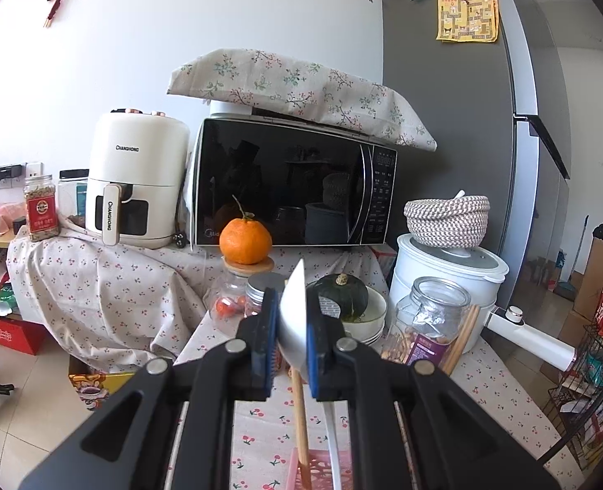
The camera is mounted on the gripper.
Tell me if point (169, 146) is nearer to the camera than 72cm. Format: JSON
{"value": true}
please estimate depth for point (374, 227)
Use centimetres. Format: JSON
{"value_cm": 59.5}
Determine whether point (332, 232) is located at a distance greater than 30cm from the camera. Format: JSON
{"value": true}
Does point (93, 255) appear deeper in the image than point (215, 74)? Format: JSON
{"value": true}
